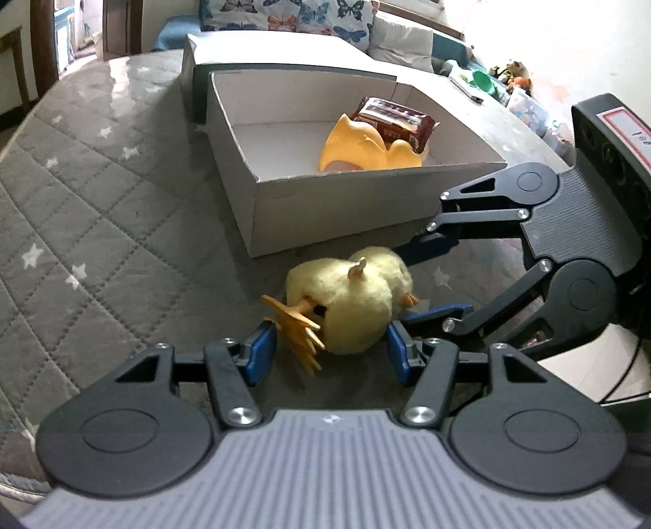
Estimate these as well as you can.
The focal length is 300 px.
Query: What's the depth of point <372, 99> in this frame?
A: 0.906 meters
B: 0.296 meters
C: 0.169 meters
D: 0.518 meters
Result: B
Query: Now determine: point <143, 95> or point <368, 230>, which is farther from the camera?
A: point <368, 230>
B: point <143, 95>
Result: B
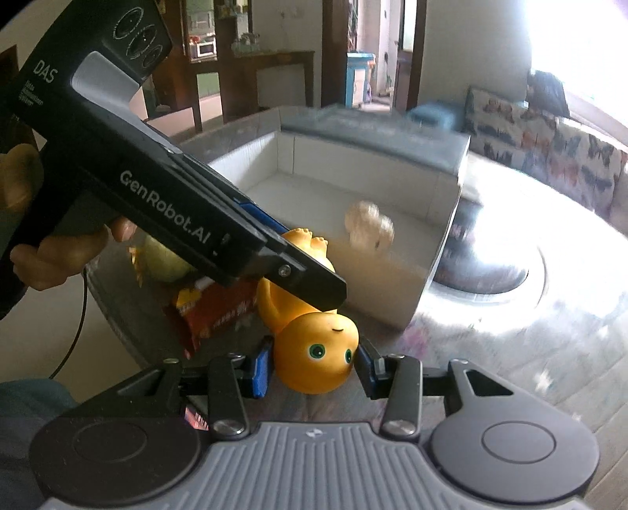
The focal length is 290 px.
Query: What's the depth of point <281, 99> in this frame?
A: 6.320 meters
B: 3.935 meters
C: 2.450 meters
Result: C
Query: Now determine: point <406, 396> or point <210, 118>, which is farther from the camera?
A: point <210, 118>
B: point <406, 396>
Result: A
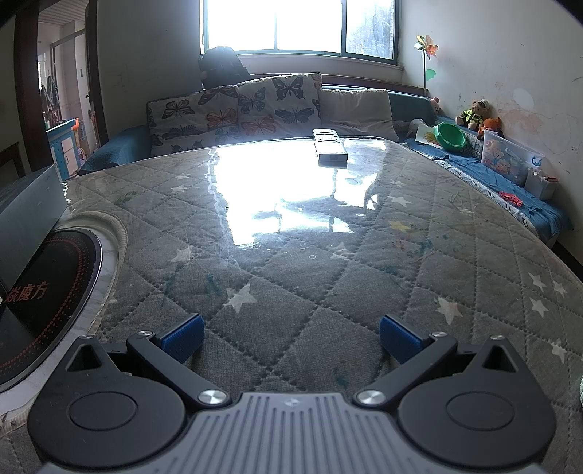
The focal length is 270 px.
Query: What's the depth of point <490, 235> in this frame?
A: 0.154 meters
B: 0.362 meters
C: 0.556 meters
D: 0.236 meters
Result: D
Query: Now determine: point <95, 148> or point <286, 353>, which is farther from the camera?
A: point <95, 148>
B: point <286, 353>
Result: A
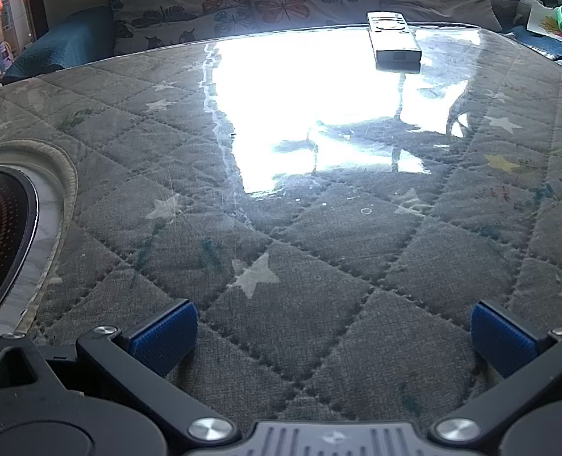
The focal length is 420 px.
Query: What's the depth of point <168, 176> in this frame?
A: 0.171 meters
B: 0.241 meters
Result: B
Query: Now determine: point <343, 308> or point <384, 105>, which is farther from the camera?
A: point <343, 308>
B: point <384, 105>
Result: B
